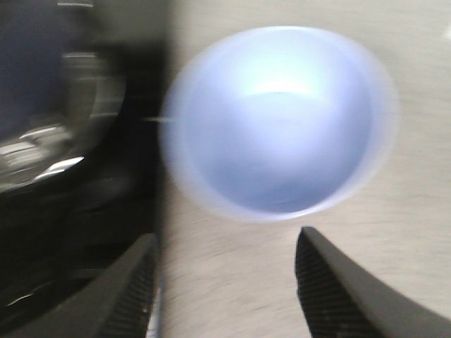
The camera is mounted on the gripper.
Query: In which direction and by how much should the end effector translate sideways to align with the light blue bowl at [280, 114]?
Result: right 4.8 centimetres
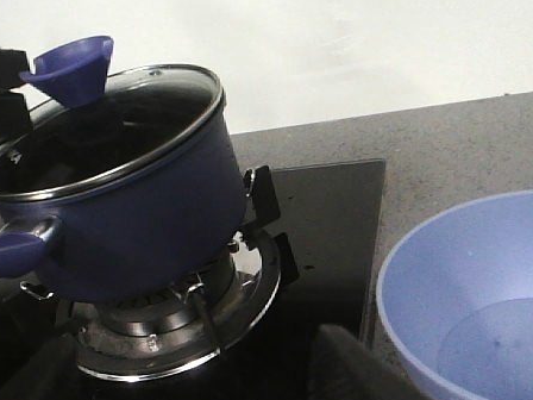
Query: In which direction and by how much should the end effector translate sideways to align with the light blue bowl at [475, 286]?
Result: right 15.2 centimetres
